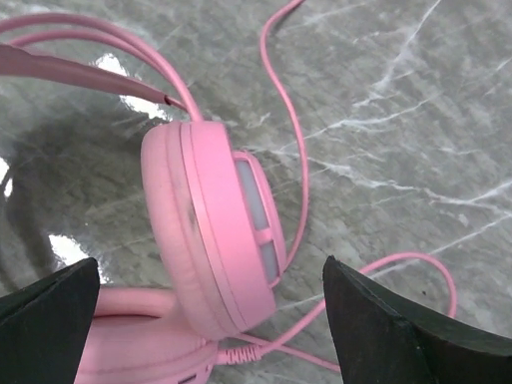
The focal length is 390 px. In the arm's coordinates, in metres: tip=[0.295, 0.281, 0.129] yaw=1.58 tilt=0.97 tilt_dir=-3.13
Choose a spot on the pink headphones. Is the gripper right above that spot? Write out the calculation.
Pink headphones: at (151, 355)
Going straight down, the gripper lands at: (208, 267)
Offset right in the picture ≈ -0.026 m
Offset up in the picture ≈ -0.039 m
Picture right, in the arm's axes = (cos(yaw), sin(yaw)) = (cos(1.58), sin(1.58)) = (-0.009, 1.000)
Picture up, in the arm's axes = (-sin(yaw), cos(yaw)) = (-1.000, -0.009)
Move = offset right * picture right + offset up * picture up = -0.026 * (-0.009, 1.000) + (-0.039) * (-1.000, -0.009) = (0.039, -0.026) m
New position = tip + move = (0.295, 0.281) + (0.039, -0.026) = (0.334, 0.255) m
Length of the move = sqrt(0.039^2 + (-0.026)^2) = 0.047 m
Lined up (within 0.02 m)? 0.047 >= 0.02, so no
